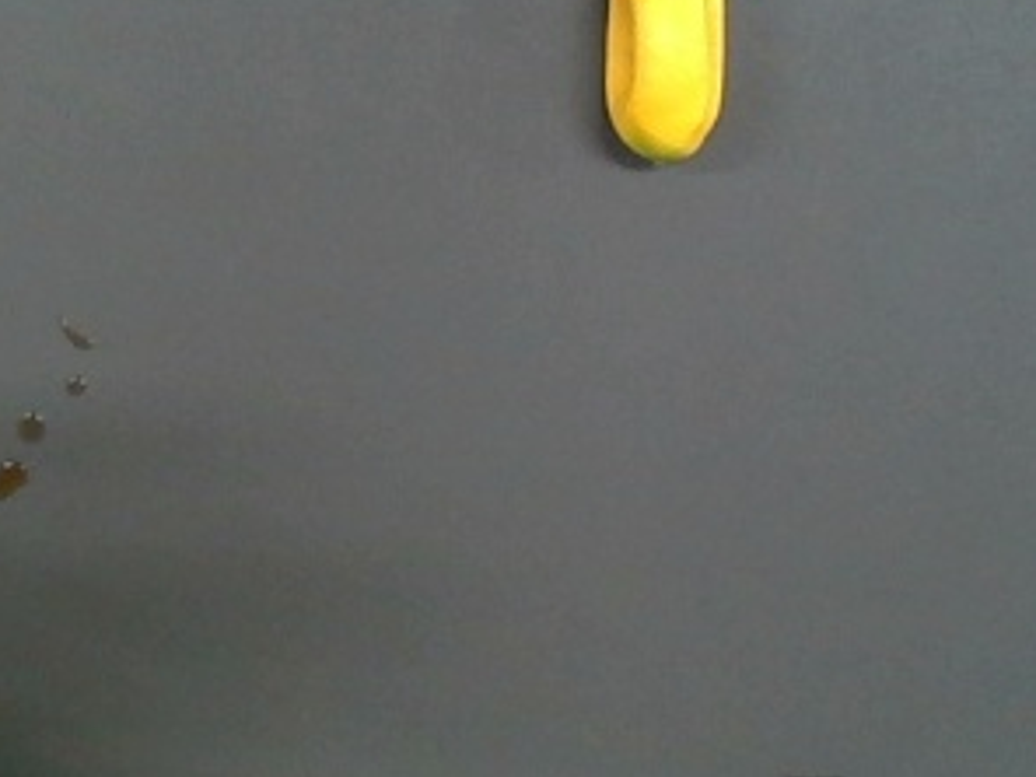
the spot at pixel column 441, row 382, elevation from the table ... 0 mm
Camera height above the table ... 554 mm
